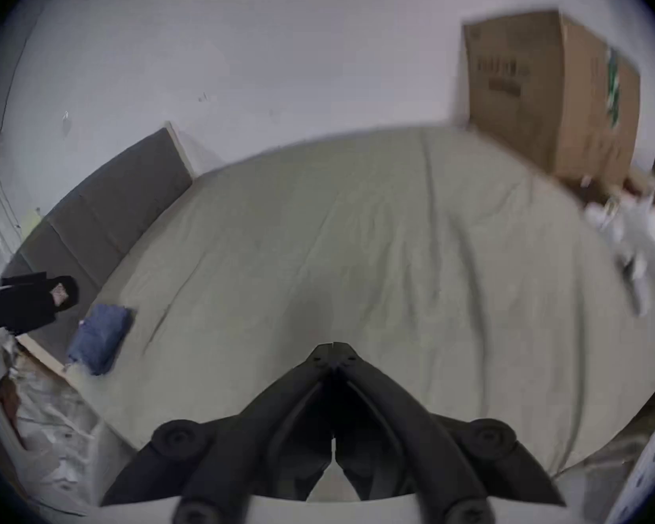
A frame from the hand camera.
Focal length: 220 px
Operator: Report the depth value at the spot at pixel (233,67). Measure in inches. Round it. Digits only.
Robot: 28
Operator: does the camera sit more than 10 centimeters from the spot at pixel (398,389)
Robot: No.
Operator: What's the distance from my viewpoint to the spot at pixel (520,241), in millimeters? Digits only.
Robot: 300
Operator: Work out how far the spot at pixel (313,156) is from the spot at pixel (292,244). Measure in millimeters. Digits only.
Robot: 489
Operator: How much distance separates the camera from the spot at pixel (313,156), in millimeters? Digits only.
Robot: 768
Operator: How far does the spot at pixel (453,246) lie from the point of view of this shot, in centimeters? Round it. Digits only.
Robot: 33
